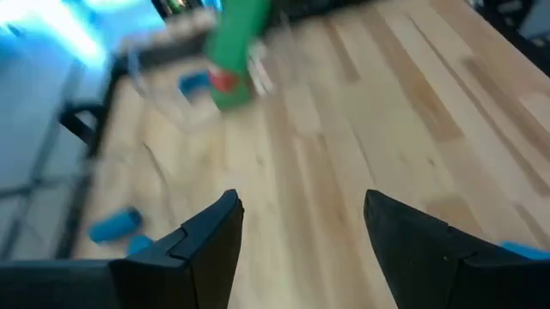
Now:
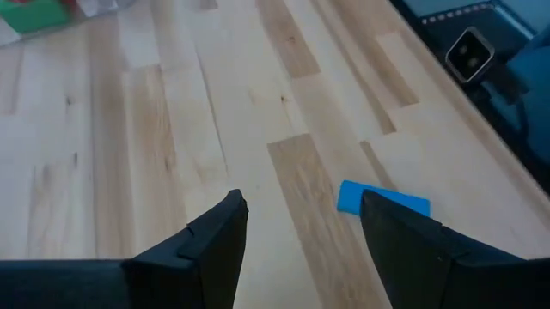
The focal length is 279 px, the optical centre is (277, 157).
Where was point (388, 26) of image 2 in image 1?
[534, 88]
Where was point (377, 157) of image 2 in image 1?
[535, 221]
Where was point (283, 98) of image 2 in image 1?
[432, 162]
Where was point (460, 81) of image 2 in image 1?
out of view
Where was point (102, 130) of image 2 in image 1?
[287, 186]
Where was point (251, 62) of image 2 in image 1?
[398, 128]
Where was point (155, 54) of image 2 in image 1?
[317, 123]
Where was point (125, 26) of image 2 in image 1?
[290, 100]
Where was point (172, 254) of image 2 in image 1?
on the gripper
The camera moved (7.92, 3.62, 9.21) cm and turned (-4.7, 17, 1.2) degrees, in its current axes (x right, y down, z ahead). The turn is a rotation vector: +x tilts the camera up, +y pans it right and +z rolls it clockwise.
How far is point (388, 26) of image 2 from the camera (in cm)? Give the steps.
In image 1: (534, 88)
Lens distortion: small
Without the rotation = (534, 88) rotated by (4.7, -17, -1.2) degrees = (413, 75)
Shift in y = 75 − 26 = 49 px
Pixels from centre = 75 − 157 = -82 px
Depth = (focal length × move down − pixels from centre × move ahead) ÷ shift = (279 × 3.62 − (-82) × 9.21) ÷ 49 = (1009.98 − (-755.22)) ÷ 49 = 1765.2 ÷ 49 = 36.0 cm
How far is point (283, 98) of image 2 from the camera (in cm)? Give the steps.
In image 1: (432, 162)
Lens distortion: small
Without the rotation = (432, 162) rotated by (4.7, -17, -1.2) degrees = (337, 138)
Shift in x = 337 − 283 = 54 px
Pixels from centre = 337 − 277 = 60 px
Depth = (focal length × move right − pixels from centre × move ahead) ÷ shift = (279 × 7.92 − 60 × 9.21) ÷ 54 = (2209.68 − 552.6) ÷ 54 = 1657.08 ÷ 54 = 30.7 cm
